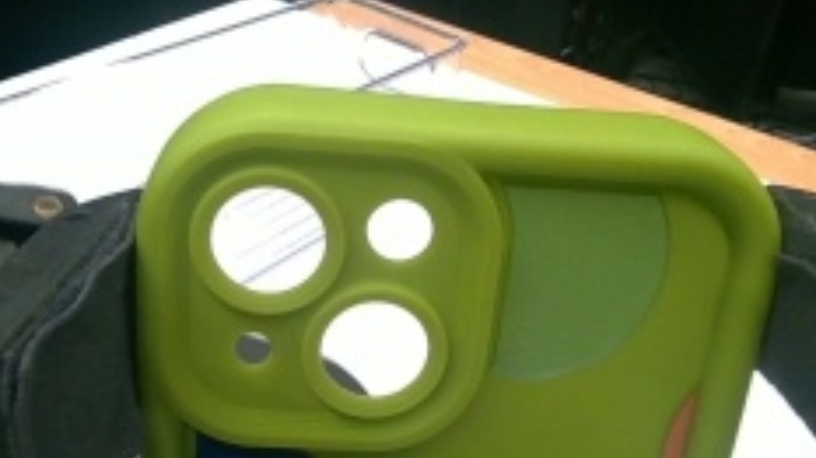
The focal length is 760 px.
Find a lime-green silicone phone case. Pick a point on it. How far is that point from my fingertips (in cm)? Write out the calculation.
Where the fingertips would meet: pixel (444, 225), depth ~ 11.2 cm
Lime-green silicone phone case: pixel (453, 281), depth ~ 8.3 cm
Forward = object depth - fingertip depth = 8.3 - 11.2 = -2.9 cm
Right of the fingertips ~ -0.1 cm
Down from the fingertips ~ 0.4 cm
Distance = sqrt(forward**2 + right**2 + down**2) = sqrt((-2.9)**2 + (-0.1)**2 + 0.4**2) = 2.9 cm
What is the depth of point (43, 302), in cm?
6.4
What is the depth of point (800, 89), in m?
1.889
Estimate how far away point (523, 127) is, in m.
0.082
